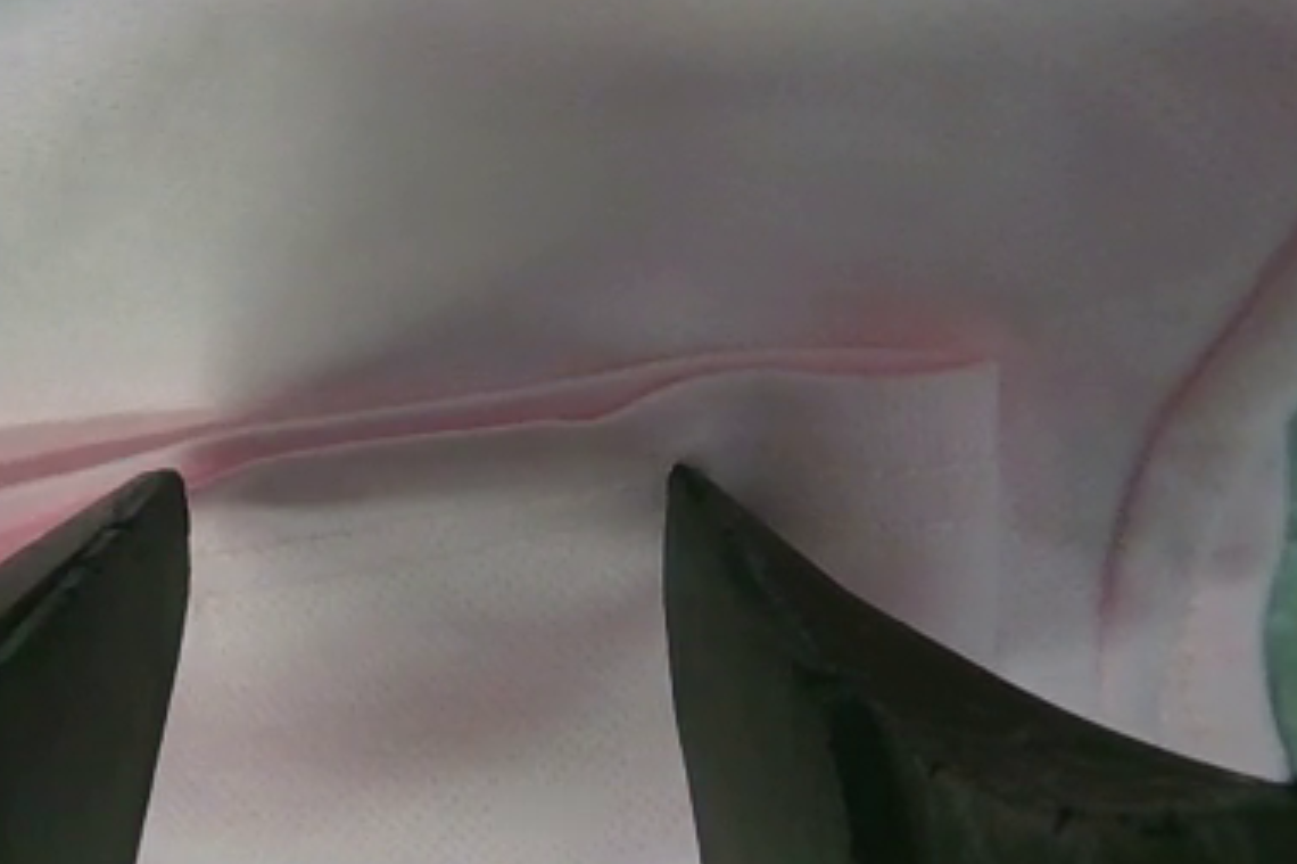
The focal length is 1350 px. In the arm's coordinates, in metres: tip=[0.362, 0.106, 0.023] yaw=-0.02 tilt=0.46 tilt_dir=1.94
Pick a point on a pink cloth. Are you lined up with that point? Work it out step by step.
Pink cloth: at (923, 128)
Where the gripper would land: (429, 485)
Error right in the picture ≈ 0.048 m
Error up in the picture ≈ 0.045 m
Picture right, in the arm's axes = (cos(yaw), sin(yaw)) = (cos(-0.02), sin(-0.02)) = (1.000, -0.020)
Picture up, in the arm's axes = (-sin(yaw), cos(yaw)) = (0.020, 1.000)
Move = error right * picture right + error up * picture up = 0.048 * (1.000, -0.020) + 0.045 * (0.020, 1.000) = (0.049, 0.044) m
Target = tip + move = (0.362, 0.106) + (0.049, 0.044) = (0.411, 0.150) m
Length of the move = sqrt(0.049^2 + 0.044^2) = 0.066 m
Lined up (within 0.02 m)? 0.066 >= 0.02, so no
